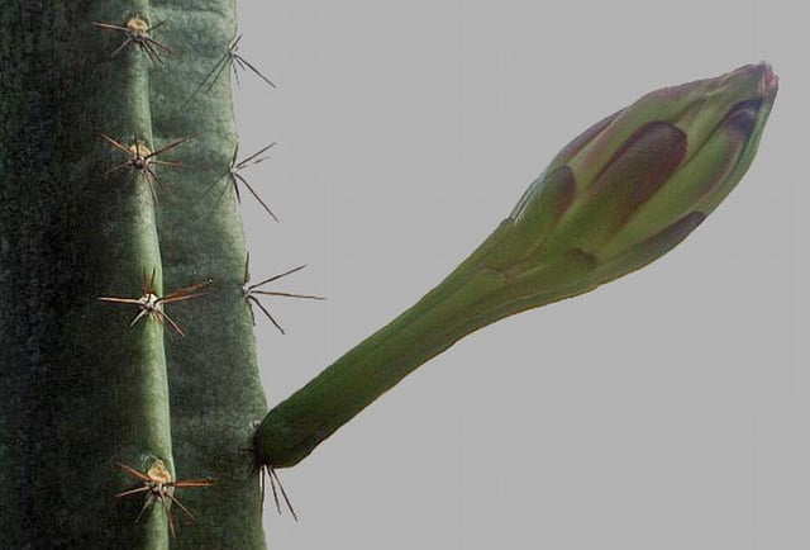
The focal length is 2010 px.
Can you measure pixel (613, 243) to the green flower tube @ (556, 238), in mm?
12 mm.

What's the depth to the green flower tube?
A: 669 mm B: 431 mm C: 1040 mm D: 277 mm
B

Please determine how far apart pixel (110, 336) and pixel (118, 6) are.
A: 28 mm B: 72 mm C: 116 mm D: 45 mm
B

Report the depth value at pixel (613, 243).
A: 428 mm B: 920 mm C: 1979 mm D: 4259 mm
A

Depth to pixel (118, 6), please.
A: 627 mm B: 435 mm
B

